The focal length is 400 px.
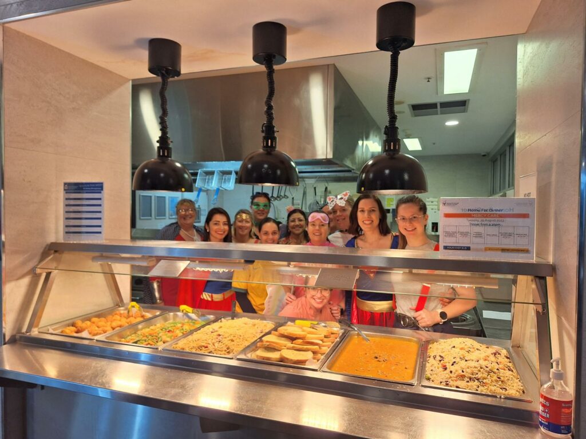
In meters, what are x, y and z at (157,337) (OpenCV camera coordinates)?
(-0.65, 0.57, 1.93)

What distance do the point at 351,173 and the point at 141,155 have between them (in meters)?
2.15

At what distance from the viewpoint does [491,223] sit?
53.8 inches

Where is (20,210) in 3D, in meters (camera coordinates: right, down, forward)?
(-1.32, -0.04, 1.93)

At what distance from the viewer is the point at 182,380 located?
1.53 m

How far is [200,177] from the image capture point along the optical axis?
4246mm

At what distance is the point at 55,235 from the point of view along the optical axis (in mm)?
2098

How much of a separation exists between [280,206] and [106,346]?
3064 millimetres

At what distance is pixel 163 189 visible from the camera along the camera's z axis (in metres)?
1.85

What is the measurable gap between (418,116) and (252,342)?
3648 millimetres

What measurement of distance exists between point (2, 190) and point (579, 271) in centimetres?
230

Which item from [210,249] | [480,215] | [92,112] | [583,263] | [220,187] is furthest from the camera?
[220,187]

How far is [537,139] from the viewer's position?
1534 millimetres

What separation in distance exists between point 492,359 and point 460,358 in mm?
122

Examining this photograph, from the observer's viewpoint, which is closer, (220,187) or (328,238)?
(328,238)

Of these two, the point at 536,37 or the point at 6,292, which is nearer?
the point at 536,37

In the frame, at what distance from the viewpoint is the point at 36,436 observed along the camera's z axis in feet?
6.11

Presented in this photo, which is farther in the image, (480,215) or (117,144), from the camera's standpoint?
(117,144)

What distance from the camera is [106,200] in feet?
7.78

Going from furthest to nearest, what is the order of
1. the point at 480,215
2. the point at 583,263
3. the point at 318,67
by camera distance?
the point at 318,67 → the point at 480,215 → the point at 583,263

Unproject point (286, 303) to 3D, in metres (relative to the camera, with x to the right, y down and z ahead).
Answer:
(-0.04, 0.53, 2.54)

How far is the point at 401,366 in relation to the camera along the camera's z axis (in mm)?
1601

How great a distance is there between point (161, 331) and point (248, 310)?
0.98 m
